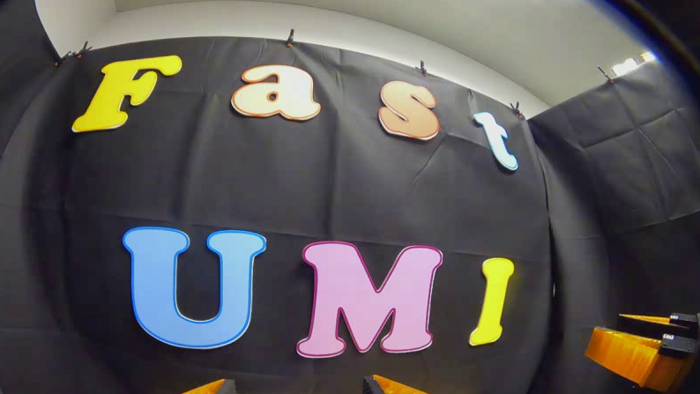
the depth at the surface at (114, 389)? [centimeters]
37.1
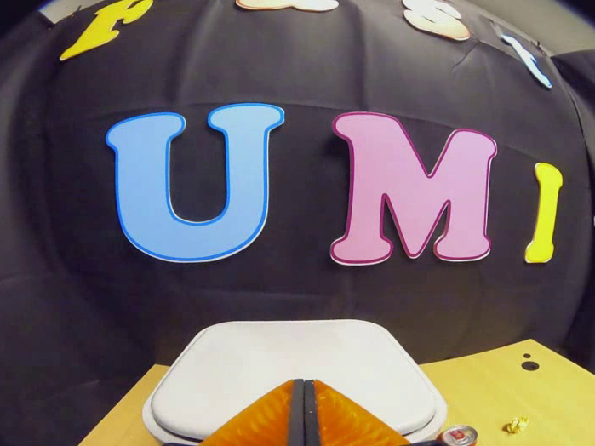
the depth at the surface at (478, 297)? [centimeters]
51.7
